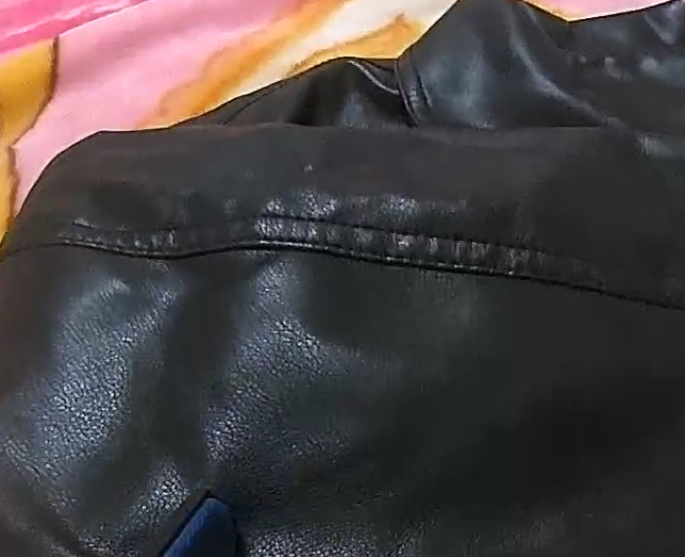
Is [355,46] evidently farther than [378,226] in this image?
Yes

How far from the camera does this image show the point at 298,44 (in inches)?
12.26

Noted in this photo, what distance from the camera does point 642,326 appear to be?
13.2 centimetres

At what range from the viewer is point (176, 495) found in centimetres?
11.3

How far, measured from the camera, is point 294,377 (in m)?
0.128

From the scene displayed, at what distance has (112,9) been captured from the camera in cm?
37.8

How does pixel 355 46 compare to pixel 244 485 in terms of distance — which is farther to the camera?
pixel 355 46

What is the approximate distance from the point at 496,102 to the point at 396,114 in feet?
0.116

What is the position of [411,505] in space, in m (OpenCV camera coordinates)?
(0.011, 0.039, 0.109)

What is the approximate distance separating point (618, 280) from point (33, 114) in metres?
0.291

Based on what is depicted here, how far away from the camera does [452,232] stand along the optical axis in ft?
0.487

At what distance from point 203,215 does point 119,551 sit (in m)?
0.083

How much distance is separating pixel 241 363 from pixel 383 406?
0.030 m

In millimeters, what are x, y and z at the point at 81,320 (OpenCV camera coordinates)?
(-62, 9, 146)

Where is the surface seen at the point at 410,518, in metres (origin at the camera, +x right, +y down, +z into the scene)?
(0.011, 0.041, 0.108)

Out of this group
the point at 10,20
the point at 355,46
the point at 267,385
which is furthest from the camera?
the point at 10,20

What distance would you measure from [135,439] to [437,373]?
6.2 centimetres

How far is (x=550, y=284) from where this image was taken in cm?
13.9

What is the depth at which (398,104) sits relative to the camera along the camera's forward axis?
22.9 cm

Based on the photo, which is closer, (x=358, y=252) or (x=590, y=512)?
(x=590, y=512)

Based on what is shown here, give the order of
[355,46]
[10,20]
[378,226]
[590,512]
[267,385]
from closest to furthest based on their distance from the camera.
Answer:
[590,512], [267,385], [378,226], [355,46], [10,20]

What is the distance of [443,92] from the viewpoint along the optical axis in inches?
8.76

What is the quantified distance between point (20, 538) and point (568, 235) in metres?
0.137
